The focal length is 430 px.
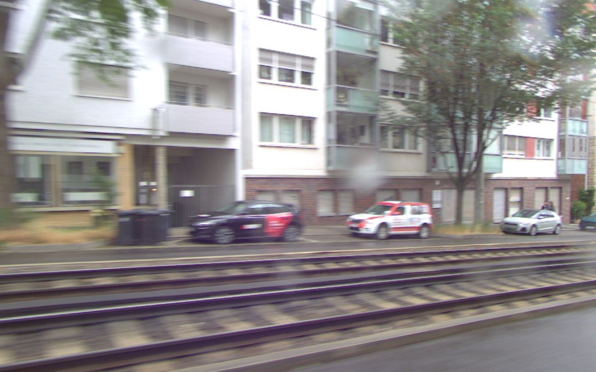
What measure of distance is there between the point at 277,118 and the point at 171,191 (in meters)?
8.44

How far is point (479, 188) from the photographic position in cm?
2469

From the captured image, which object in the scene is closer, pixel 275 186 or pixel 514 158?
pixel 275 186

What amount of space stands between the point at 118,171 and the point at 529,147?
29.0m

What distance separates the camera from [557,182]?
35.1 metres

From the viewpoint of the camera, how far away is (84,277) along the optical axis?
24.4 ft

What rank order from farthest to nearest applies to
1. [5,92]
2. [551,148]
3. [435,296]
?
[551,148], [5,92], [435,296]

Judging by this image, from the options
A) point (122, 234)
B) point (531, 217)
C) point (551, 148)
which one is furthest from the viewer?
point (551, 148)

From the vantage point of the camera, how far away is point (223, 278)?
7.55 metres

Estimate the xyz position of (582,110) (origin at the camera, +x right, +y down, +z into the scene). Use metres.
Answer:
(22.51, -5.68, 35.48)

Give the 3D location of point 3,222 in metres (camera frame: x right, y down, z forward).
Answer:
(-8.10, 0.95, 11.44)

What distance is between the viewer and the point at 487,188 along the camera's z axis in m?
29.9

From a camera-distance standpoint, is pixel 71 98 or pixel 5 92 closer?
pixel 5 92

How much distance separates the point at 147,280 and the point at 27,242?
644 centimetres

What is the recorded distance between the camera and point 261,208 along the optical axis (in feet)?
50.2

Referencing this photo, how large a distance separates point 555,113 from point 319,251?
101 ft

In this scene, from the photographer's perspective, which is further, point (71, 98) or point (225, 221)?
point (71, 98)

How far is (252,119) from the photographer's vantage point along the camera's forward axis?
66.1 ft

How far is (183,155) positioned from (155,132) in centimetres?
667

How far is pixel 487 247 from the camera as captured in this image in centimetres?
1441

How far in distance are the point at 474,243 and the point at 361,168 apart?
31.3ft

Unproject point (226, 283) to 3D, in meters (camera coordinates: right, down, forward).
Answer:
(-1.15, 1.51, 6.84)

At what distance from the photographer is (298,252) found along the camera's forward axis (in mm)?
11143
